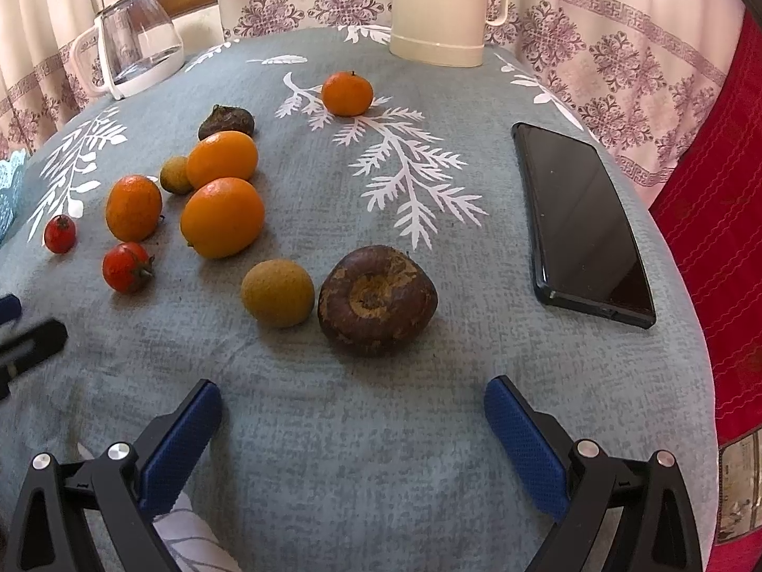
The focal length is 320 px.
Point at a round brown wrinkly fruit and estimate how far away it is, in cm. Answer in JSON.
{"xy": [377, 300], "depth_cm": 11.0}
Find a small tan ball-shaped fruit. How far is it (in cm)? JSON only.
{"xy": [278, 293], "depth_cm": 11.6}
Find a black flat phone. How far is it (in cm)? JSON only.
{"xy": [582, 221], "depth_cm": 14.6}
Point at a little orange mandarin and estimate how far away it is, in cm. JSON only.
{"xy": [347, 93], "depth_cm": 20.9}
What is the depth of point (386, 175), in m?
0.176
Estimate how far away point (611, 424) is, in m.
0.090
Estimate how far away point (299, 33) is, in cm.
41.7
